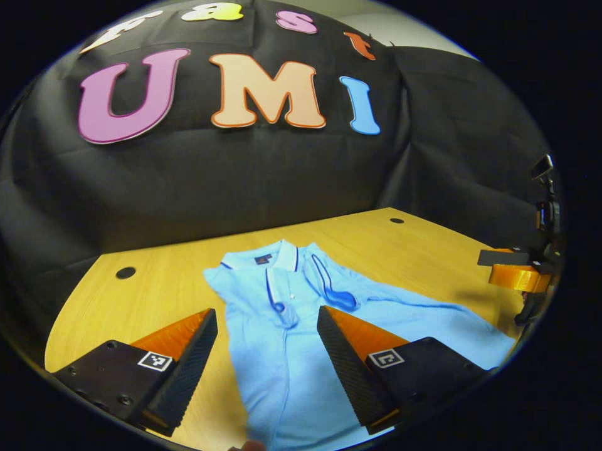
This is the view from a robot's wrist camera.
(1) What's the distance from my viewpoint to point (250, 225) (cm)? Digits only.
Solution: 54.8
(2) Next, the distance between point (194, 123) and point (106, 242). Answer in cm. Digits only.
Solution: 42.8
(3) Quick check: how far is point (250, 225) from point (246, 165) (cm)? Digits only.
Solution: 18.8
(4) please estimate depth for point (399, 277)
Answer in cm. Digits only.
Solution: 33.5
